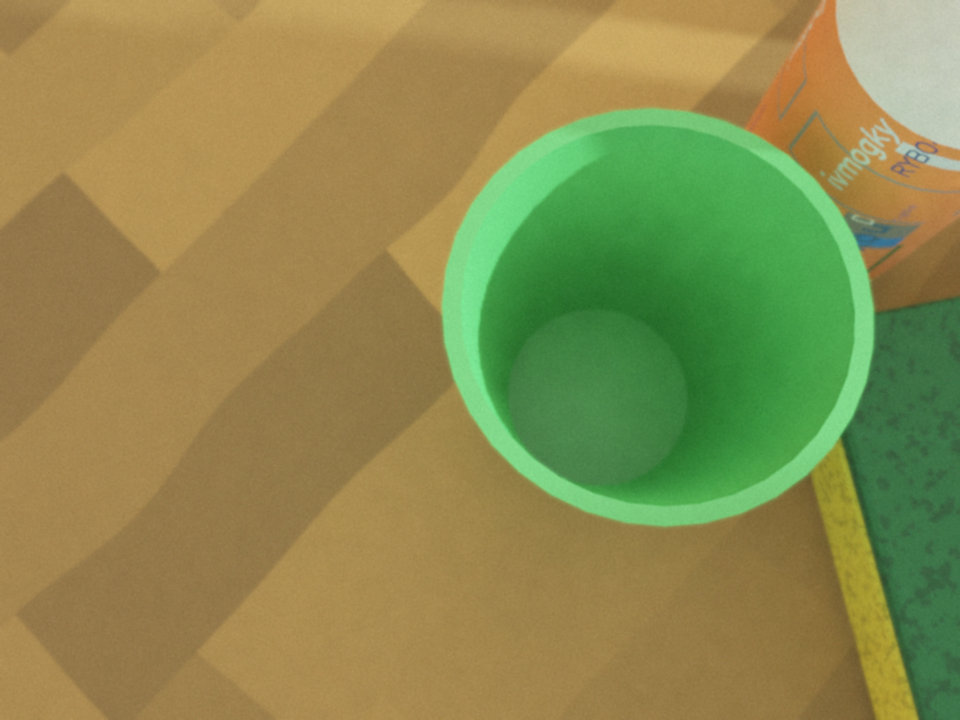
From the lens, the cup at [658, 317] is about 23.4 centimetres away.
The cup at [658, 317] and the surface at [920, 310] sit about 5.6 centimetres from each other.
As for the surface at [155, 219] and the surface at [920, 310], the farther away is the surface at [155, 219].
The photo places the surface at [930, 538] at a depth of 20.5 centimetres.
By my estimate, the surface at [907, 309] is 21.5 centimetres from the camera.
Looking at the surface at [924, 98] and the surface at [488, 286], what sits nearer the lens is the surface at [924, 98].
